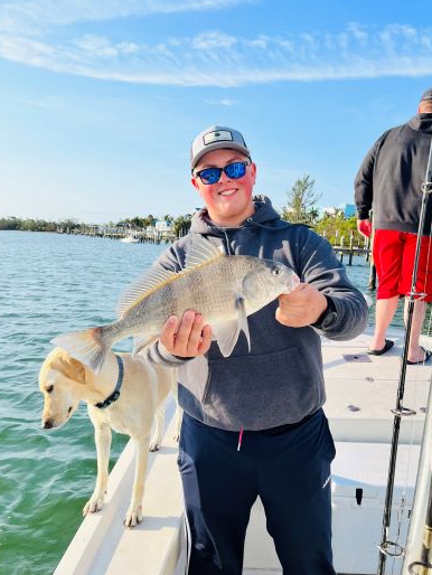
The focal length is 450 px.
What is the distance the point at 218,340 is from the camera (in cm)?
207

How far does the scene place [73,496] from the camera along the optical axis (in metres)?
4.68

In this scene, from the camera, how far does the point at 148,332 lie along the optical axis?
2201 mm

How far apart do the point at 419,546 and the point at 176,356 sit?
1278 mm

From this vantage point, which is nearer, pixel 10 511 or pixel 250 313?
pixel 250 313

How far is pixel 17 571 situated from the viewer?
3631 millimetres

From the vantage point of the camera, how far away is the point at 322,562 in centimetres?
216

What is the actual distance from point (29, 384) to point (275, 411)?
7200 mm

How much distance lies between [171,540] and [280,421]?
1.13 meters

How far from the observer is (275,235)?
241cm

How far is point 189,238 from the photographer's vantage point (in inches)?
99.7

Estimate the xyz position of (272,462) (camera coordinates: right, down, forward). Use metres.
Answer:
(0.27, 0.85, 2.14)

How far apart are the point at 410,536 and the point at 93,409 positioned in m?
2.28

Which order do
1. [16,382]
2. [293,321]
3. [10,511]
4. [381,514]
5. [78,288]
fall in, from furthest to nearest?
1. [78,288]
2. [16,382]
3. [10,511]
4. [381,514]
5. [293,321]

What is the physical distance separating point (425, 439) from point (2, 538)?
413 cm

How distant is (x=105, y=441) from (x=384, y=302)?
3225 mm

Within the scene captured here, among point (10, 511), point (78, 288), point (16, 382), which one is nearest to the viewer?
point (10, 511)

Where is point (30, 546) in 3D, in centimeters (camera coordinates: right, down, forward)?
(-164, 230, 392)

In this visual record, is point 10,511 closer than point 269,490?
No

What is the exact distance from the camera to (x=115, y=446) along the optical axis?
601 centimetres

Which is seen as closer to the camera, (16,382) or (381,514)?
(381,514)

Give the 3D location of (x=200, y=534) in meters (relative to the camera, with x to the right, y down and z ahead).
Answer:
(-0.08, 1.29, 2.30)

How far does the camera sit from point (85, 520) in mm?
2813
